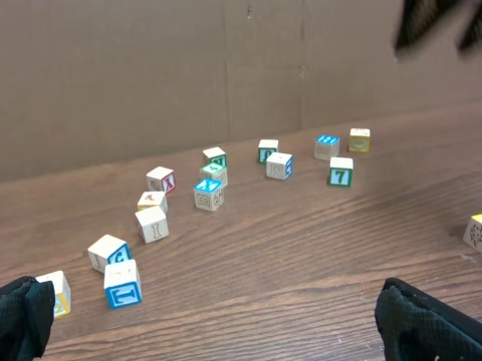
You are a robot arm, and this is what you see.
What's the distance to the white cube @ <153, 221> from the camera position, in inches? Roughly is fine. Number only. 15
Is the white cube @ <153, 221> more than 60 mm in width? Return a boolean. false
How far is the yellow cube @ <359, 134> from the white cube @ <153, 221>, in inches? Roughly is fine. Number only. 15
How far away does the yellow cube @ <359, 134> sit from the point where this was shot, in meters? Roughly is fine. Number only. 0.54
